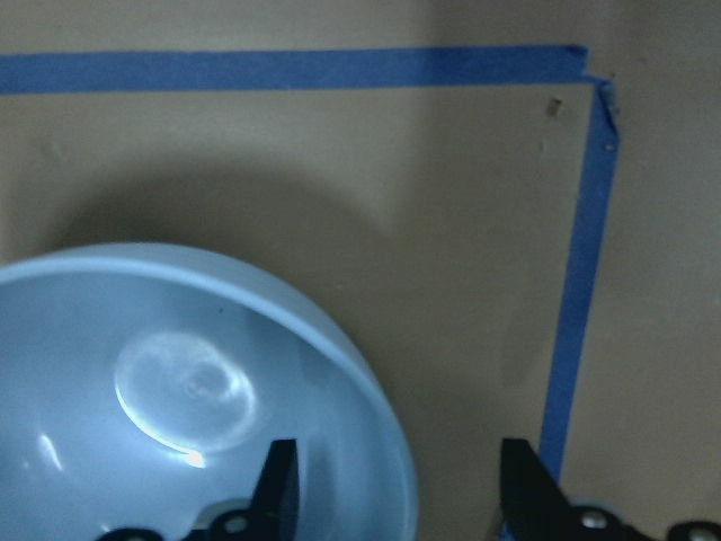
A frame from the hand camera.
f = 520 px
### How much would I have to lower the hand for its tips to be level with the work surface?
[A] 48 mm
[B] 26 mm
[B] 26 mm

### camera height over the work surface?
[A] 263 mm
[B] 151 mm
[B] 151 mm

